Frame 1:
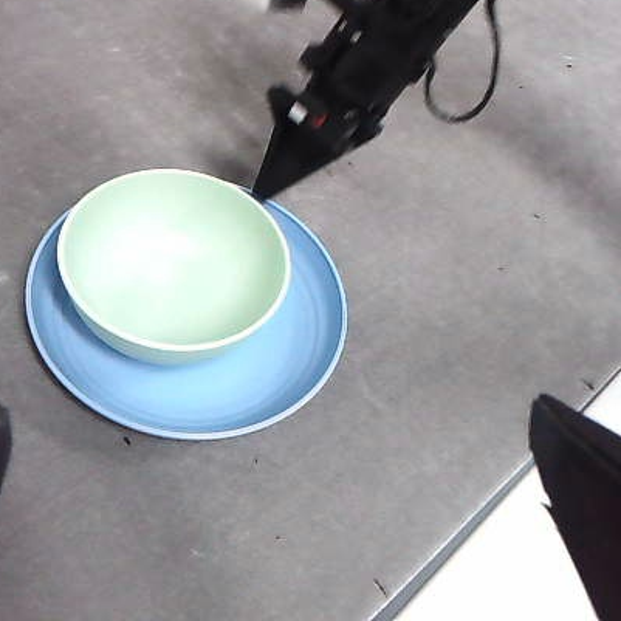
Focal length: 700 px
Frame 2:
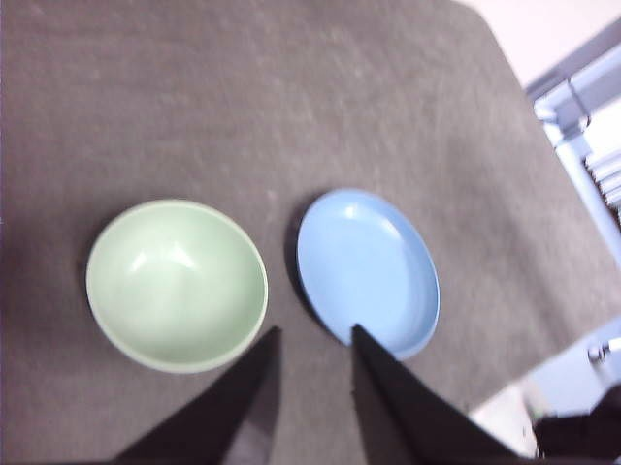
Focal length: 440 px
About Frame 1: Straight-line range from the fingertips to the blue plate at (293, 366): 12.9 inches.
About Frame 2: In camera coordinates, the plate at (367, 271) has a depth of 20.2 inches.
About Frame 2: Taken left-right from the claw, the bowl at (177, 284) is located 4.8 inches left.
